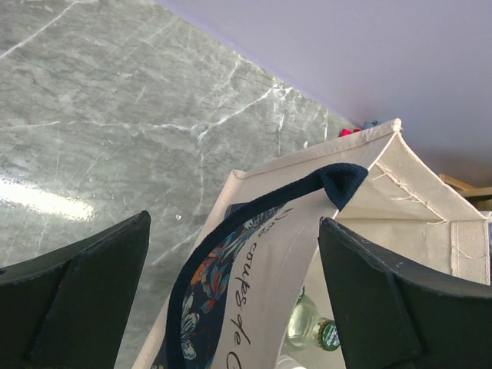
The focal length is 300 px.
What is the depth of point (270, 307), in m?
0.18
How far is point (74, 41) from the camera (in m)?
0.36
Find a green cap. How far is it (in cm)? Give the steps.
Pixel: (328, 341)
Edges: (329, 320), (329, 350)
Apparent size = 350 - 320 = 30 px
Actual size ≈ 2.7 cm
Distance from the camera = focal length × actual size / apparent size = 300 × 2.7 / 30 = 27.0 cm
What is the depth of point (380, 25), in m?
0.38
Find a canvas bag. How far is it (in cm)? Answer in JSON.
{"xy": [402, 207], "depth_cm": 28.4}
